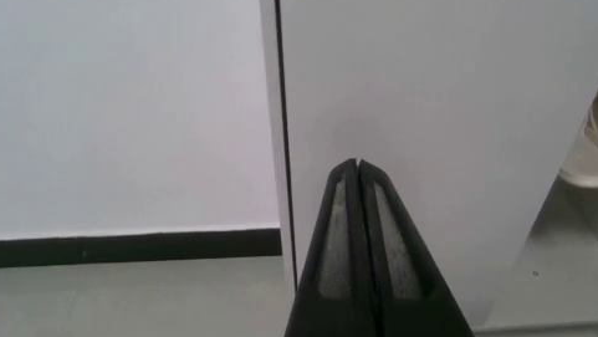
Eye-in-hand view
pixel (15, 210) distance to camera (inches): 27
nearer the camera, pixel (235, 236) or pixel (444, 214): pixel (444, 214)
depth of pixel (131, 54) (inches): 21
